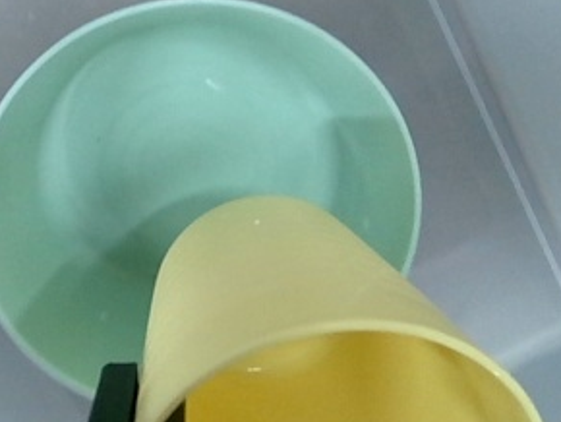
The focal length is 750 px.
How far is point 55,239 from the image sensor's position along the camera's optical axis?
22.8 centimetres

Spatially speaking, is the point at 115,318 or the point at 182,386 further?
the point at 115,318

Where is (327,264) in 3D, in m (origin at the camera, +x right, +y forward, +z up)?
(0.009, 0.159, -0.011)

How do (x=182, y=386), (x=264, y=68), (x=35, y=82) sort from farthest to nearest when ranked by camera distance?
(x=264, y=68), (x=35, y=82), (x=182, y=386)

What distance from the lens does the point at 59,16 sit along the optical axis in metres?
0.220

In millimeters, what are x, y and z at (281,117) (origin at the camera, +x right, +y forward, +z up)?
(0, 235, 30)

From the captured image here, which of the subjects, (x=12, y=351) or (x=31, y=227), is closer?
(x=31, y=227)

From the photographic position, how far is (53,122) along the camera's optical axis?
222 mm

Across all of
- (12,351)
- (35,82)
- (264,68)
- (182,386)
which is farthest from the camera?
(12,351)

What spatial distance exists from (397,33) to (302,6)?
3.2 centimetres

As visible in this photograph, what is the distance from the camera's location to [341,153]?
23.7cm

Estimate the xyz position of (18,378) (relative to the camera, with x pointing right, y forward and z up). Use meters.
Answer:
(-0.095, 0.270, -0.061)

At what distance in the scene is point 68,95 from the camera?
22.1 centimetres

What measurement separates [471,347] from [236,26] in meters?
0.122

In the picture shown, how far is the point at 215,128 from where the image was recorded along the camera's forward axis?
0.768 ft

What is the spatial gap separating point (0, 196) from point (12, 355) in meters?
0.083

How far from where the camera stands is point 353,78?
21.9 centimetres

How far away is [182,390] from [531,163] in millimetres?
173

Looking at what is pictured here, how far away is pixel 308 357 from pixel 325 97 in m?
0.077

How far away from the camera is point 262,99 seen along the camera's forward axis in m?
0.232

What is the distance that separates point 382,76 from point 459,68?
0.025 metres

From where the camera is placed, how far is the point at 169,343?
0.150m

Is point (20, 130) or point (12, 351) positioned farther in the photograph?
point (12, 351)
